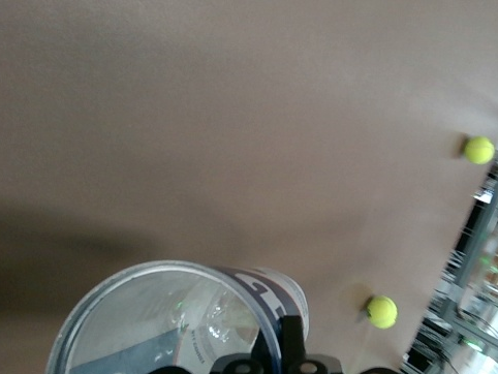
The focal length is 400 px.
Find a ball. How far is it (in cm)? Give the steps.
Pixel: (381, 309)
Edge pixels: (381, 295), (381, 328)
Span in pixels = 328 - 295 = 33 px
Physical span: about 7.0 cm
Distance from the camera = focal length * physical span / span in pixels = 400 * 7.0 / 33 = 84.8 cm
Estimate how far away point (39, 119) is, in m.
0.243
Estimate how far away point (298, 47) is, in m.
0.391
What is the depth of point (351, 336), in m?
0.894
